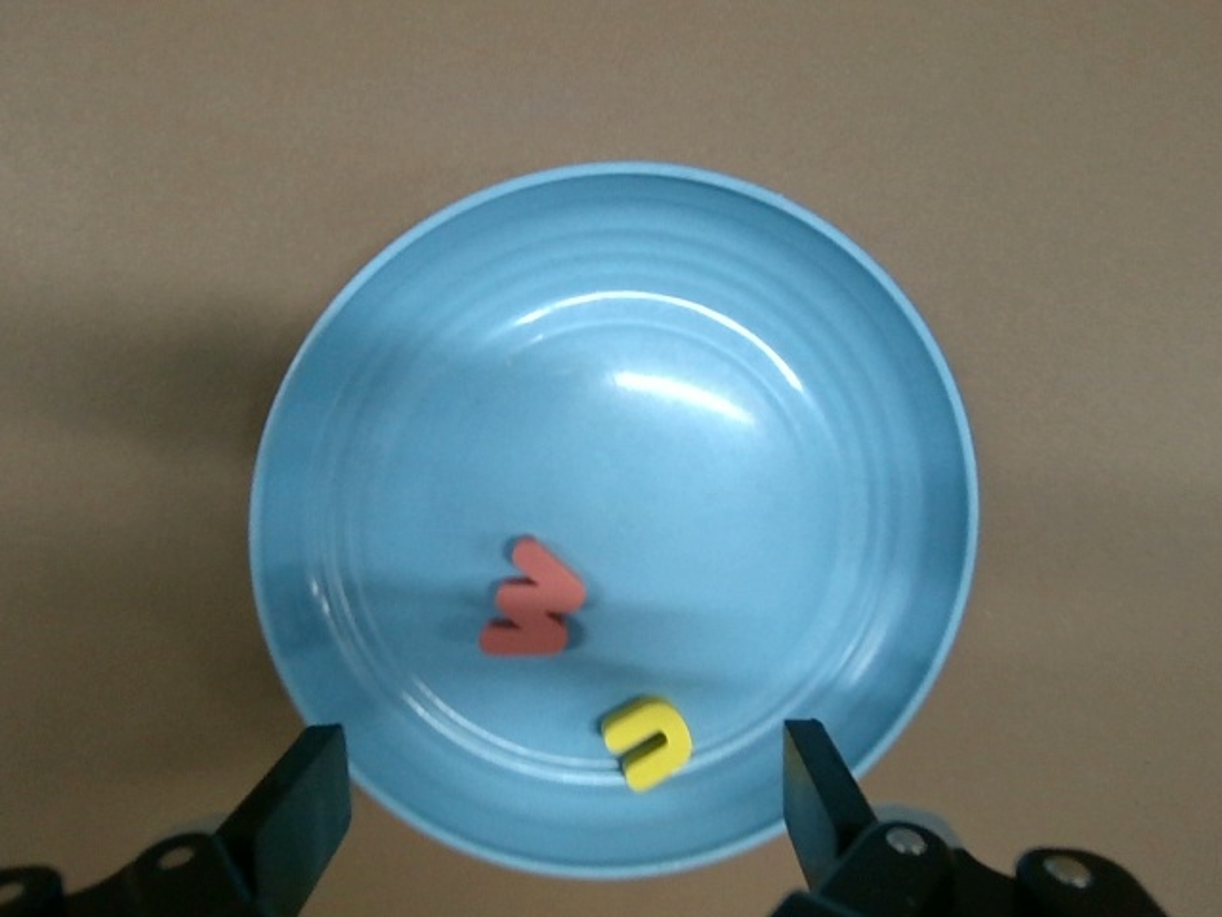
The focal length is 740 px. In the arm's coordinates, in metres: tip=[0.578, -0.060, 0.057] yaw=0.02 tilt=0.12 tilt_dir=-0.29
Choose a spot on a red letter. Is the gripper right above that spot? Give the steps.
Red letter: pixel (535, 600)
Spot straight below the gripper: (556, 643)
Gap right in the image ≈ -0.006 m
Gap up in the image ≈ 0.013 m
Image right, in the arm's axes = (cos(yaw), sin(yaw)) = (cos(0.02), sin(0.02)) = (1.000, 0.020)
Image up, in the arm's axes = (-sin(yaw), cos(yaw)) = (-0.020, 1.000)
Move = gap right * image right + gap up * image up = -0.006 * (1.000, 0.020) + 0.013 * (-0.020, 1.000) = (-0.006, 0.013) m
New position = tip + move = (0.578, -0.060) + (-0.006, 0.013) = (0.572, -0.047) m
Length of the move = sqrt((-0.006)^2 + 0.013^2) = 0.014 m
Lined up (within 0.02 m)? 0.014 < 0.02, so yes
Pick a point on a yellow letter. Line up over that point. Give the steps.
Yellow letter: pixel (646, 742)
Spot straight below the gripper: (556, 643)
Gap right in the image ≈ 0.026 m
Gap up in the image ≈ -0.035 m
Image right, in the arm's axes = (cos(yaw), sin(yaw)) = (cos(0.02), sin(0.02)) = (1.000, 0.020)
Image up, in the arm's axes = (-sin(yaw), cos(yaw)) = (-0.020, 1.000)
Move = gap right * image right + gap up * image up = 0.026 * (1.000, 0.020) + (-0.035) * (-0.020, 1.000) = (0.027, -0.034) m
New position = tip + move = (0.578, -0.060) + (0.027, -0.034) = (0.605, -0.094) m
Length of the move = sqrt(0.027^2 + (-0.034)^2) = 0.043 m
Already lined up (within 0.02 m)? 0.043 >= 0.02, so no
